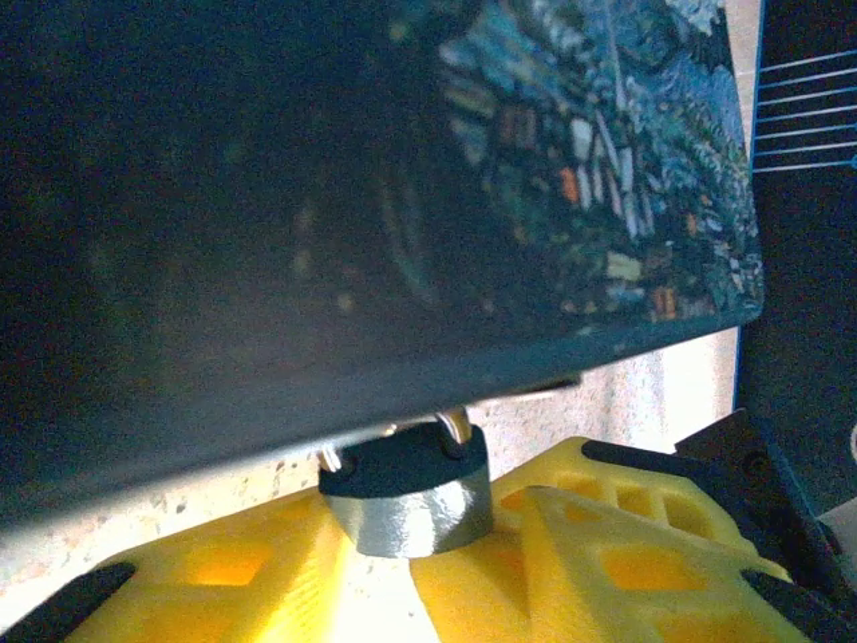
* **grip width for the metal hasp seen at (409, 496):** 2.5 centimetres.
